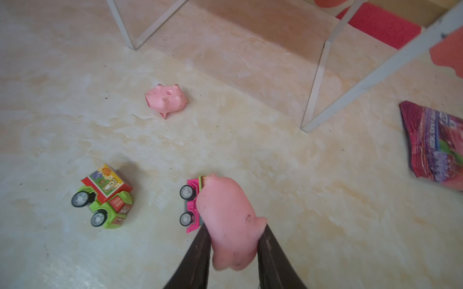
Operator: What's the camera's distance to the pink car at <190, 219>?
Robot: 15.1 centimeters
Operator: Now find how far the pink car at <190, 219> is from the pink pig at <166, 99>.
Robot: 12.7 centimeters
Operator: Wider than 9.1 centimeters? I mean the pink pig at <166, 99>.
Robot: No
